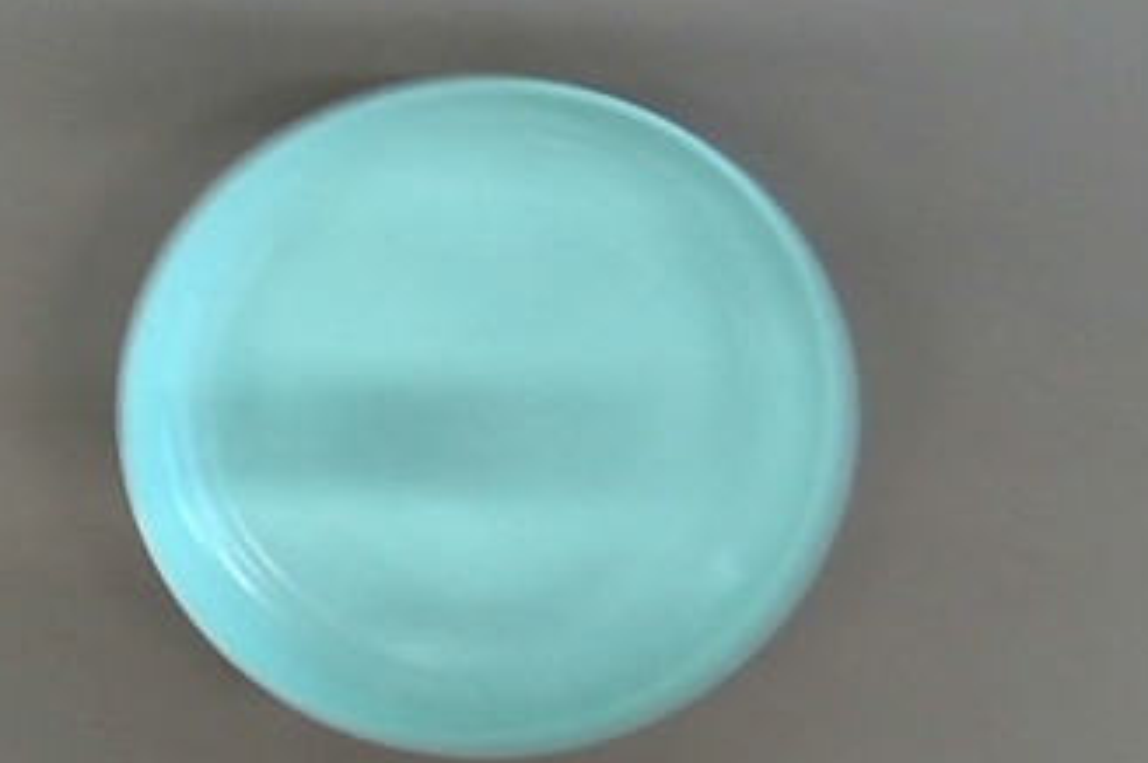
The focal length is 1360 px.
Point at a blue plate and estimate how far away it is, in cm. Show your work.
Position in the image: (488, 383)
Edges: (120, 416), (855, 416)
Apparent size = 855 − 120 = 735 px
Actual size ≈ 20.0 cm
Depth = focal length × actual size / apparent size = 1360 × 20.0 / 735 = 37.0 cm
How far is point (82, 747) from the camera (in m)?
0.432
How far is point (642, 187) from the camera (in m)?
0.358
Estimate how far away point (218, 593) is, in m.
0.392
